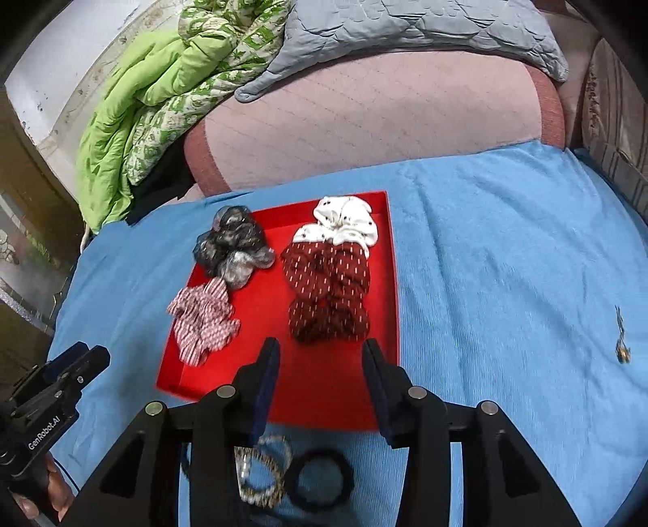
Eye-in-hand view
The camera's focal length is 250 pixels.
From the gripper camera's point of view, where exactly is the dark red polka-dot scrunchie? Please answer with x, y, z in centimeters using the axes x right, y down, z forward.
0.7, -0.2, 21.8
